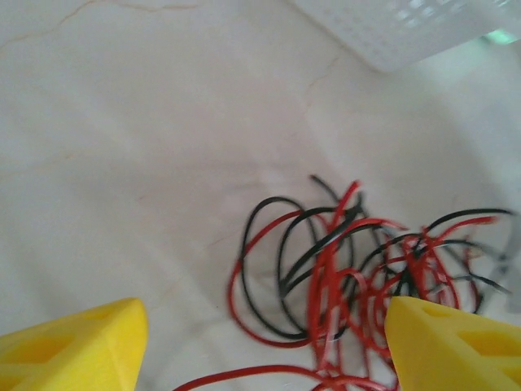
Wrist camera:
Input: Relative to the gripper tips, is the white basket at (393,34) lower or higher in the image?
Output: higher
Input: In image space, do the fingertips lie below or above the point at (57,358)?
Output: above
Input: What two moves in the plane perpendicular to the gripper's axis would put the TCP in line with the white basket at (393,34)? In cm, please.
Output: right: 10.4 centimeters, then up: 7.8 centimeters
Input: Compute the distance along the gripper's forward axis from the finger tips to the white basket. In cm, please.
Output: 22.0 centimeters
